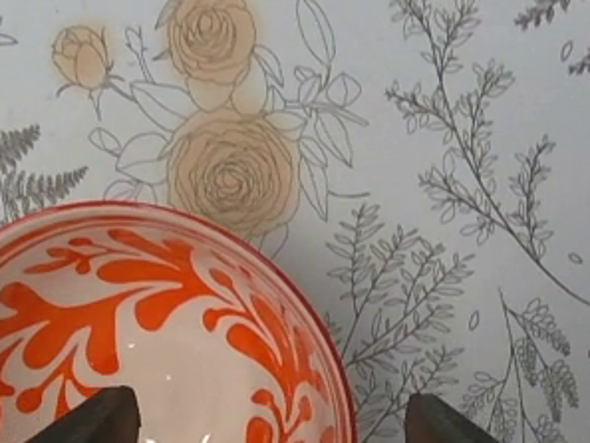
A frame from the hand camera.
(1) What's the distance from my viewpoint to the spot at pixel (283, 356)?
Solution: 21.1 centimeters.
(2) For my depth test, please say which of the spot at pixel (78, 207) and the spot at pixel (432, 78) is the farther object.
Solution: The spot at pixel (432, 78).
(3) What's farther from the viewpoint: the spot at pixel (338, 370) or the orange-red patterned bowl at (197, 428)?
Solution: The orange-red patterned bowl at (197, 428).
